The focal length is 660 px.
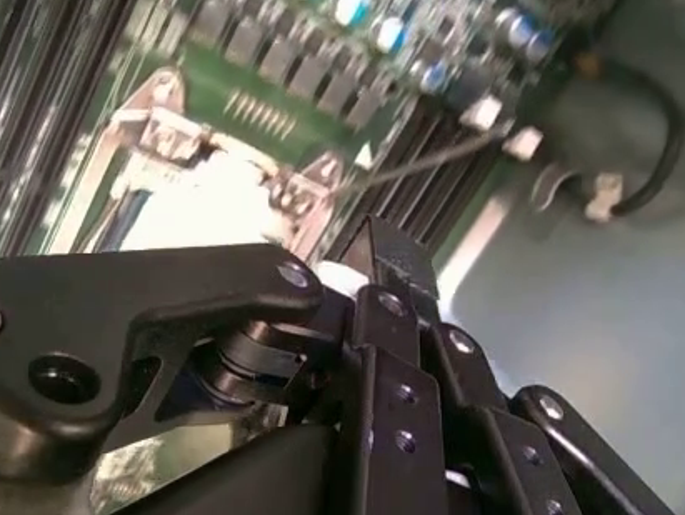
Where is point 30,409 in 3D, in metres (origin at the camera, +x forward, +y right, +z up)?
(0.064, -0.030, -0.015)

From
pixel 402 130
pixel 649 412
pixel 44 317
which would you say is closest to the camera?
pixel 44 317

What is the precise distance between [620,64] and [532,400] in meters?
0.139

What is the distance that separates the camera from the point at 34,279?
0.080 metres

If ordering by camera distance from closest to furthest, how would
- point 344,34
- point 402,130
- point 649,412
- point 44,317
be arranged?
1. point 44,317
2. point 649,412
3. point 344,34
4. point 402,130

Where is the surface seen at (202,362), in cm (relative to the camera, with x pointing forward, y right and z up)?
(10.4, -2.2, -1.7)

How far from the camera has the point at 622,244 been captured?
19.5 cm

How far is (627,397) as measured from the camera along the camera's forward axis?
0.177 meters

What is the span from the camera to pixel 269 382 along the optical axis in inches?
4.22

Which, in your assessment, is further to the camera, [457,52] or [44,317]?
[457,52]

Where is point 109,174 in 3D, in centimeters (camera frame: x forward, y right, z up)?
(19.2, -6.7, 2.4)

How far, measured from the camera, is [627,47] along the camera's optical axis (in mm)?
212

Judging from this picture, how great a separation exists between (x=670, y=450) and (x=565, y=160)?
10.1 centimetres

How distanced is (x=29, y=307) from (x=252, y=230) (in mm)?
134

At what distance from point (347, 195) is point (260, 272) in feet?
0.387

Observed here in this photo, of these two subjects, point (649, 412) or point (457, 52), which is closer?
point (649, 412)

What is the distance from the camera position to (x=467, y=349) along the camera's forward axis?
0.418 feet

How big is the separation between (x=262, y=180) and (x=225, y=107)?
0.024 m

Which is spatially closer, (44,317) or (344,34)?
(44,317)

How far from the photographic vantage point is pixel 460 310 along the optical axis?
243mm

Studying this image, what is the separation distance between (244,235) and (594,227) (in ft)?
0.361

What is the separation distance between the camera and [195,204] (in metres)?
0.199

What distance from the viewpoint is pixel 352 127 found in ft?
0.695
